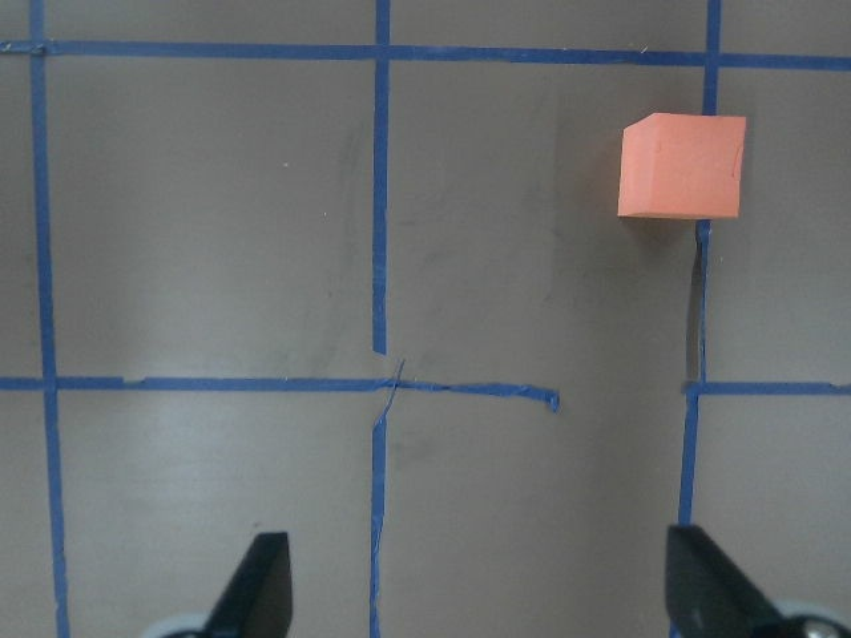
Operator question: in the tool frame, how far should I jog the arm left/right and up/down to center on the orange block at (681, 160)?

Shift 5.8 in to the right and 5.3 in up.

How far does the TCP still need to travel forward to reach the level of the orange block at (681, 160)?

9.8 in or so.

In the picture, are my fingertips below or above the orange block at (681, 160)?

The fingertips appear below the orange block at (681, 160) in the picture.

